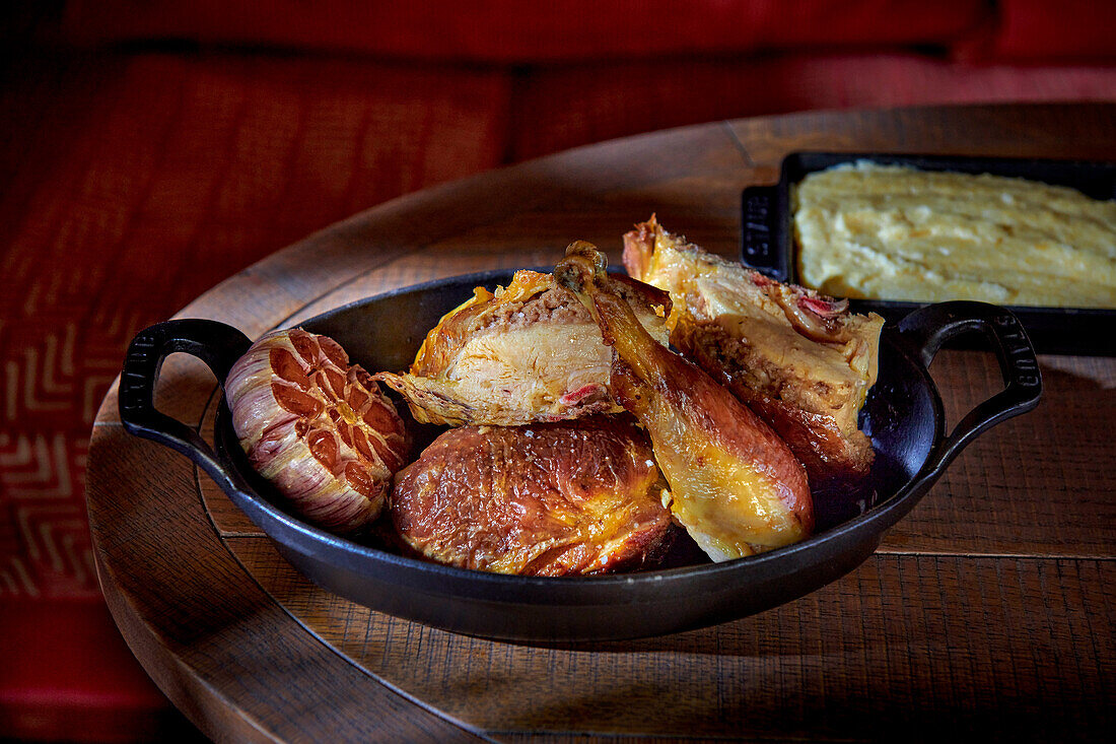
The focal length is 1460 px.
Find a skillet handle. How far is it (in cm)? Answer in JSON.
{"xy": [1005, 350], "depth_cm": 49.0}
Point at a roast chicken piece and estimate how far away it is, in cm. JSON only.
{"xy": [695, 431], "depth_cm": 44.9}
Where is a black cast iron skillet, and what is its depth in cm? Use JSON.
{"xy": [622, 595], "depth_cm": 41.8}
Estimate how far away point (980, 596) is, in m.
0.489
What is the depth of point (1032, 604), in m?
0.487
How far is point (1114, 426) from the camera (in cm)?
56.4
